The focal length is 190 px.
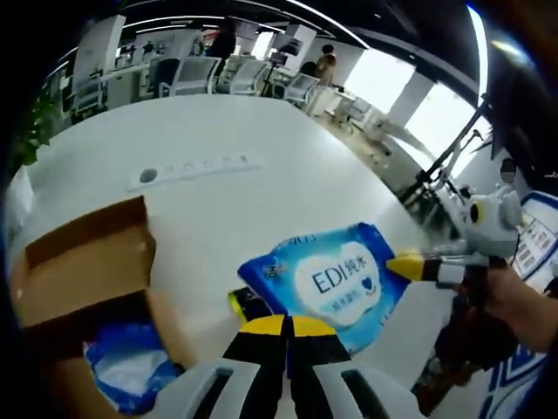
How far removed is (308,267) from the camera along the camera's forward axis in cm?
15.0

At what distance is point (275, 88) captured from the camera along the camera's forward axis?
89.36 inches

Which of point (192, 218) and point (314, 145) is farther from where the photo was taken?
point (314, 145)

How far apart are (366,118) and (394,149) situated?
2.729 metres

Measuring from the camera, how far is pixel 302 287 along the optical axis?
0.447 feet

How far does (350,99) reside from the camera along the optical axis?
130.66 inches

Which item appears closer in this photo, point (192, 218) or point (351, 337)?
point (351, 337)

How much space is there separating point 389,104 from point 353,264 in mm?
4900

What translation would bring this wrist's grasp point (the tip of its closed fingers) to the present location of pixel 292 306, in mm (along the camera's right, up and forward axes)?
(5, -5, -3)

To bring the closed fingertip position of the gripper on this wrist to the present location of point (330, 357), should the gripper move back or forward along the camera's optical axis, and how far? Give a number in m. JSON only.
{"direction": "back", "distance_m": 0.063}

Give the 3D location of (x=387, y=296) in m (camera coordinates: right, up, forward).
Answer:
(0.105, -0.073, 0.166)

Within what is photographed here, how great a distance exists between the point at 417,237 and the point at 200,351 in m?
0.611

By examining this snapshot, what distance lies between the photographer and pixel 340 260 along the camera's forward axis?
0.170 meters

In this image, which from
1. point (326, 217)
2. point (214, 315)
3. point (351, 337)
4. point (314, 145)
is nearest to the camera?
point (351, 337)

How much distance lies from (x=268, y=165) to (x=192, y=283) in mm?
307

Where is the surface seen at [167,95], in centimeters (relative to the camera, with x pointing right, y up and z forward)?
(-122.8, 134.0, 120.2)

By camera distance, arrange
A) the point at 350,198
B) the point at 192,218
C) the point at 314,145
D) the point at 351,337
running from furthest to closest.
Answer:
the point at 314,145 → the point at 350,198 → the point at 192,218 → the point at 351,337

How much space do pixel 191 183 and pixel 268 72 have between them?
141.05 inches

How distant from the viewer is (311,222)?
0.346m

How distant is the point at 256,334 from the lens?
0.081 meters

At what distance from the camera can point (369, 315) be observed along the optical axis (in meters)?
0.146

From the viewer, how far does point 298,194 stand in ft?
1.253

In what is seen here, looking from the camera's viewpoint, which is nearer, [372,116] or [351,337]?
[351,337]

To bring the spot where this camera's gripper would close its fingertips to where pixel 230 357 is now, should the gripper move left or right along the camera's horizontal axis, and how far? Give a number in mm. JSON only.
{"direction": "left", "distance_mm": 21}

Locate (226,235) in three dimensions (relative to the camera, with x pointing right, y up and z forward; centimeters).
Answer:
(-9.4, -1.2, 26.6)

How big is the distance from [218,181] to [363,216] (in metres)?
0.336

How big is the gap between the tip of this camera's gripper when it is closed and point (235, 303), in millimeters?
110
